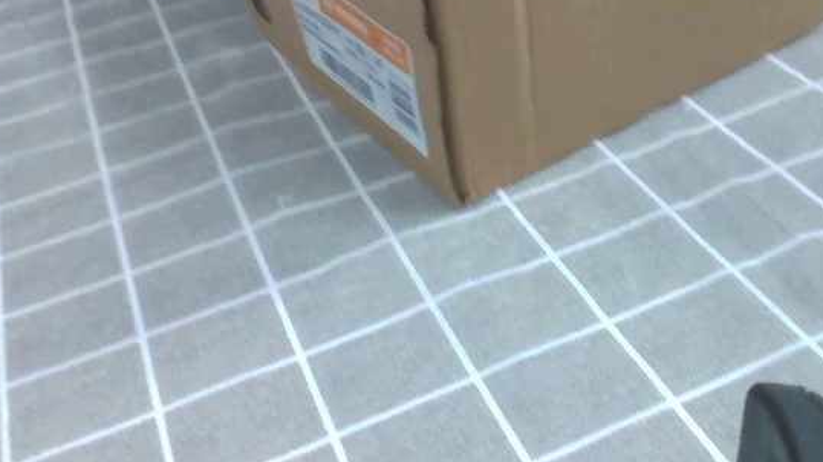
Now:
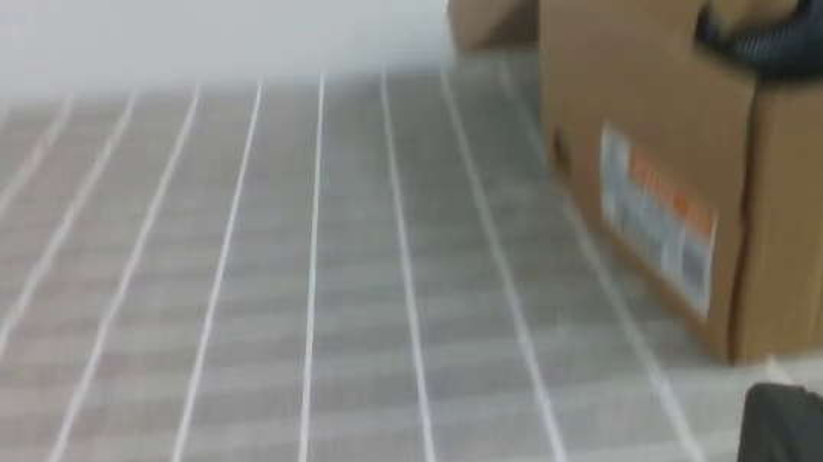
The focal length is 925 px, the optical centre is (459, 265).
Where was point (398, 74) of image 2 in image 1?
out of view
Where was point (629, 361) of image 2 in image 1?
[358, 222]
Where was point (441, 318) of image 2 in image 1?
[149, 217]
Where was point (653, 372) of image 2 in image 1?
[384, 228]
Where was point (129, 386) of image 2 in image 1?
out of view
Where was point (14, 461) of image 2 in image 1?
out of view
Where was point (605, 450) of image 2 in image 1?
[340, 325]
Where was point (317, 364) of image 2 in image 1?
[9, 301]
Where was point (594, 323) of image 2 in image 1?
[318, 188]
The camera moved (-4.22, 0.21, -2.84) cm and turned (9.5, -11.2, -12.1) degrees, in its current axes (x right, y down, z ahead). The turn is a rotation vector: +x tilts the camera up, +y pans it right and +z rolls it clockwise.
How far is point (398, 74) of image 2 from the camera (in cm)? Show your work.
In image 1: out of view, so can't triangulate
Depth ≈ 71.3 cm
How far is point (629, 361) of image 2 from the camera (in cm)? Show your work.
In image 1: (358, 222)
Lens distortion: small
With the camera's turn undone = (358, 222) rotated by (-9.5, 11.2, 12.1) degrees = (533, 374)
Shift in x = 533 - 629 = -96 px
Pixels from centre = 533 - 459 = 74 px
Depth = (focal length * move right - pixels from centre * move ahead) / shift = (925 * (-4.22) - 74 * (-2.84)) / (-96) = (-3903.5 - (-210.16)) / (-96) = -3693.34 / (-96) = 38.5 cm
